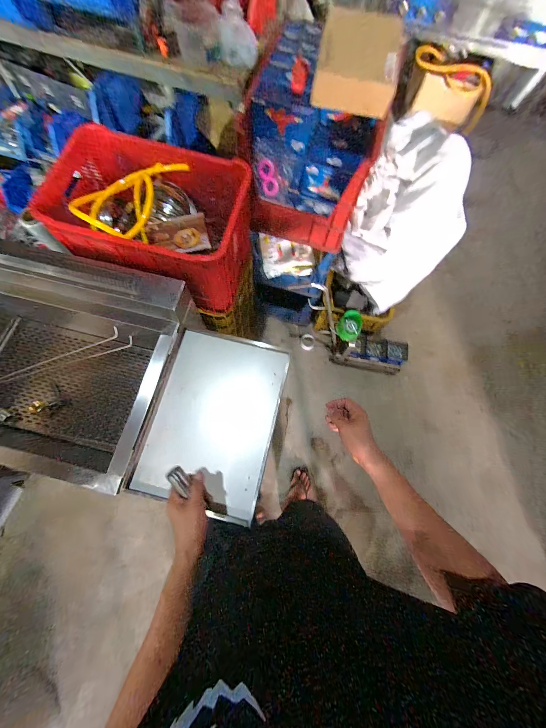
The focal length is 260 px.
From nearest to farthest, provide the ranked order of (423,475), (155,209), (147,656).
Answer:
(147,656)
(155,209)
(423,475)

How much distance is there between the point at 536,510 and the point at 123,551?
2.12 m

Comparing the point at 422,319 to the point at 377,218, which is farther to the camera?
the point at 422,319

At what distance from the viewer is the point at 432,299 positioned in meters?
1.70

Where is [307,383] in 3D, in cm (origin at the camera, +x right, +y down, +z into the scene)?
(22.2, 12.6, 167.8)

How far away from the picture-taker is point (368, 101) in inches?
28.66

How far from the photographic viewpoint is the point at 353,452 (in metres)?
0.50

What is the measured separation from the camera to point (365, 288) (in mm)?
1296

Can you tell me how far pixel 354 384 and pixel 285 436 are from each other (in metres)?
0.54

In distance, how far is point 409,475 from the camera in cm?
152.0

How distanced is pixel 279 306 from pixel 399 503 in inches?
51.19

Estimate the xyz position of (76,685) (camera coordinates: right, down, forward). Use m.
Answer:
(-0.814, 1.328, 1.042)

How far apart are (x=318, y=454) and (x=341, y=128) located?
1.38 m

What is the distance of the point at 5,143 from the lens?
120.1 centimetres

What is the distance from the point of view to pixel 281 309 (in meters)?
1.60

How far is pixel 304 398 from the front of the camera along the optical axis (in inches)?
60.60

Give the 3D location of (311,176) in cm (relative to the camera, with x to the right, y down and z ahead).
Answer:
(12.5, -61.5, 86.0)

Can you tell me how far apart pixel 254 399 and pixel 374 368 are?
3.411ft

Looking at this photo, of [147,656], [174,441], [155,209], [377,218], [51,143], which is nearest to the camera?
[147,656]

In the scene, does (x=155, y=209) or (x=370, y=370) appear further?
(x=370, y=370)

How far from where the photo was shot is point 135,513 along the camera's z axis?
4.381ft

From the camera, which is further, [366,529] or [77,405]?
[366,529]

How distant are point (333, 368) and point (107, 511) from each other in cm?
147.0
